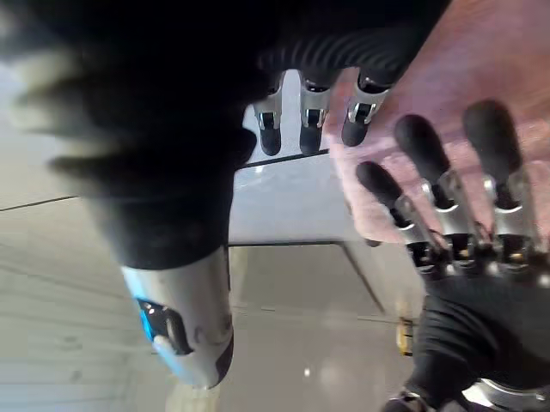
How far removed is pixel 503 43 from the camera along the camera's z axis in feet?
0.415

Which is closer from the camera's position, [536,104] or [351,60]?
[351,60]

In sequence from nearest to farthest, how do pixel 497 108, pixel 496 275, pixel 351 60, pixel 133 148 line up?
pixel 133 148 → pixel 351 60 → pixel 497 108 → pixel 496 275

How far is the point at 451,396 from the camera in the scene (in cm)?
14.9

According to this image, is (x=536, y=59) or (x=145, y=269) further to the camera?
(x=536, y=59)

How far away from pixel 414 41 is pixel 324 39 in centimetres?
2.6

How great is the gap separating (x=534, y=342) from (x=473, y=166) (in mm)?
117

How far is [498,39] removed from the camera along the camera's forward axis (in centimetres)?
12.6

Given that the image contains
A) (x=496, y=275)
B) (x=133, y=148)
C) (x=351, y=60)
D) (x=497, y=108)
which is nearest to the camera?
(x=133, y=148)

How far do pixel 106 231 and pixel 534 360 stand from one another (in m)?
0.214

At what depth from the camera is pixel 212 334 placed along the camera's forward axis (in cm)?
8.6

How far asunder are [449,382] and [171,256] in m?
0.176

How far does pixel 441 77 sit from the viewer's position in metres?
0.147

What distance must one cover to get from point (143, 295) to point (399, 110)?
178 millimetres

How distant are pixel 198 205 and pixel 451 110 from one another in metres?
0.176

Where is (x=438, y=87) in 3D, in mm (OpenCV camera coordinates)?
(100, -75, 151)

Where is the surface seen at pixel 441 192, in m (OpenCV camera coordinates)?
(0.091, -0.012, 0.135)

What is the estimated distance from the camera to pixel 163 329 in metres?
0.079

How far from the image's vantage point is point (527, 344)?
0.134 m

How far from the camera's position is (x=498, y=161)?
10.9 cm

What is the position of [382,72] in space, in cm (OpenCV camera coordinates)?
(3.9, -4.9, 8.8)

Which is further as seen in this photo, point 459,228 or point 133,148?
point 459,228

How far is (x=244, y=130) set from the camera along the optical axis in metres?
0.061
